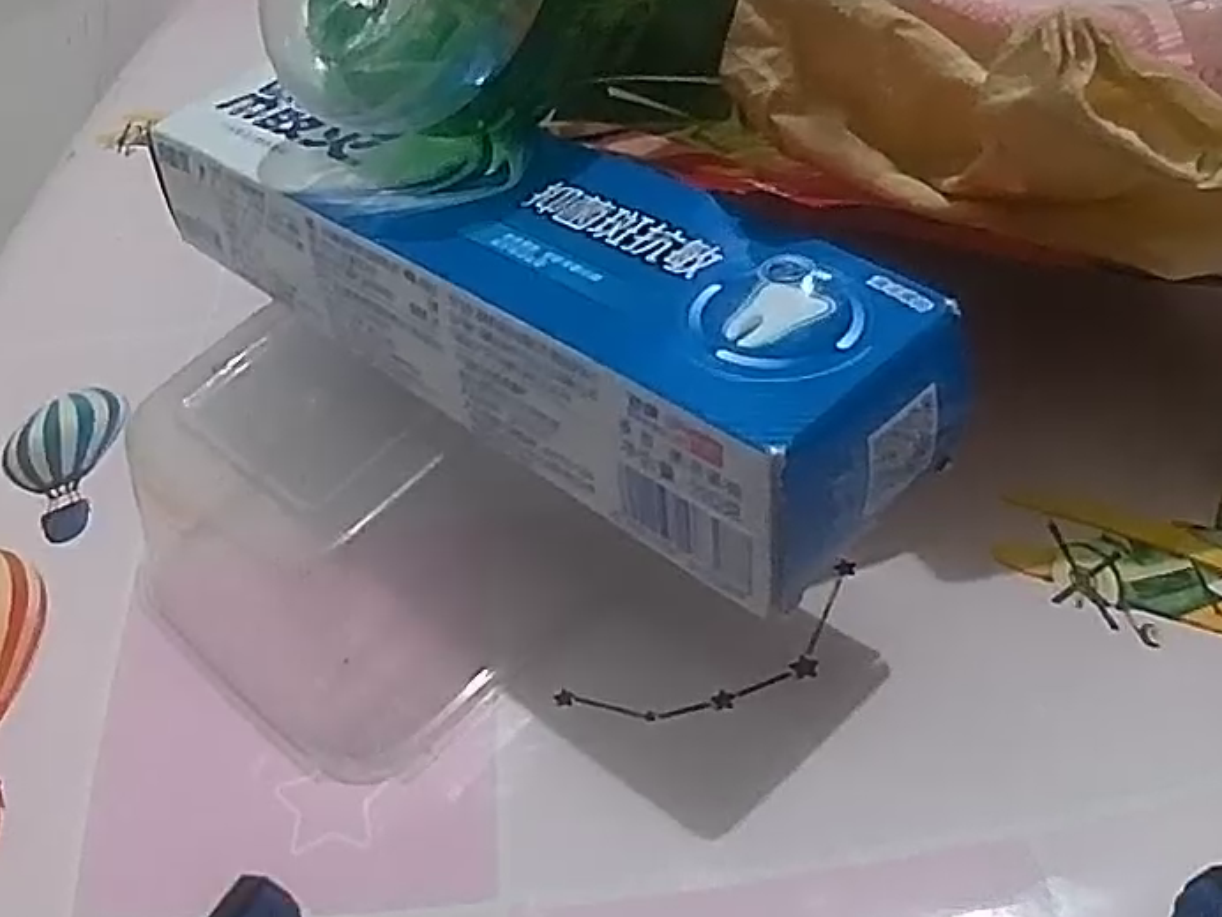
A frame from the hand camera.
> Is the tan paper located at x=1053, y=136 lost if only the right half of the frame is kept?
no
> To reach the tan paper located at x=1053, y=136 from the image centre, should the gripper move towards or away from the image's left edge?
away from
